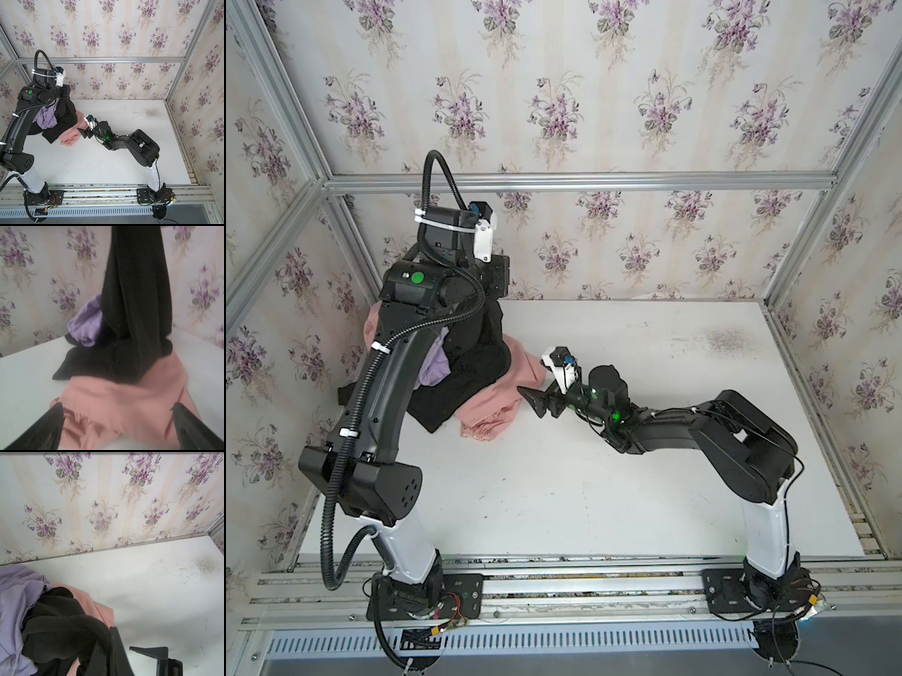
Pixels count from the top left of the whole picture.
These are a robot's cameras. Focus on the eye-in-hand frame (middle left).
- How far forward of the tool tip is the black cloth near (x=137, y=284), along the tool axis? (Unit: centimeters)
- Approximately 10.8 cm
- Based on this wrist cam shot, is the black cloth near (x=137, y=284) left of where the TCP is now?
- No
